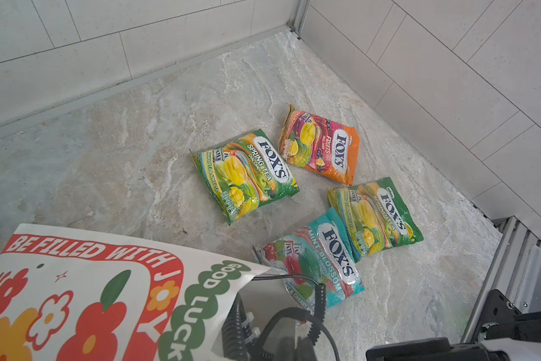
**How wide is the green-yellow snack pouch at (245, 172) from the gripper's point of view?**
136mm

**From where this photo was taken, how far away is the green-yellow snack pouch at (245, 172)?**
448mm

